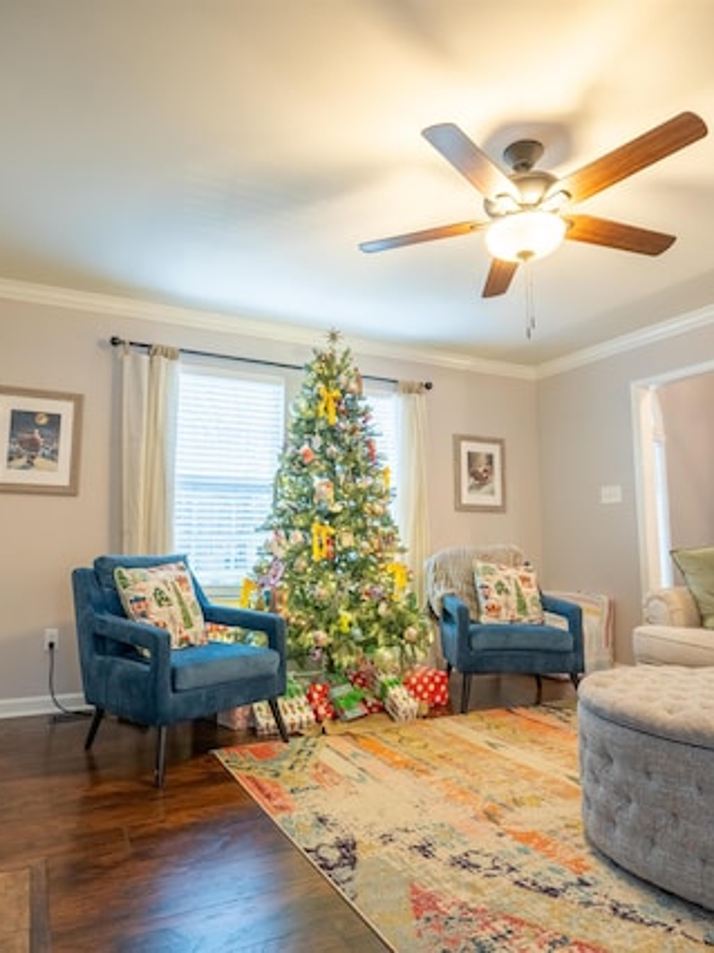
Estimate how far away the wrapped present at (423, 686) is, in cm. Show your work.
Endpoints: (402, 682), (449, 682)
Real span ≈ 27.0 cm
Apparent span = 449 − 402 = 47 px
Focal length ≈ 610 px
Depth = focal length × real span ÷ apparent span = 610 × 27.0 ÷ 47 = 350.4 cm
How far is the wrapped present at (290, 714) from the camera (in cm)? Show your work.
Endpoints: (251, 720), (314, 716)
Real span ≈ 32.7 cm
Apparent span = √((314 − 251)² + (720 − 716)²) = 63 px
Depth = focal length × real span ÷ apparent span = 610 × 32.7 ÷ 63 = 316.6 cm
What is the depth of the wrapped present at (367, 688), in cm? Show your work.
Endpoints: (363, 660), (372, 713)
Real span ≈ 30.8 cm
Apparent span = √((372 − 363)² + (713 − 660)²) = 54 px
Depth = focal length × real span ÷ apparent span = 610 × 30.8 ÷ 54 = 347.9 cm
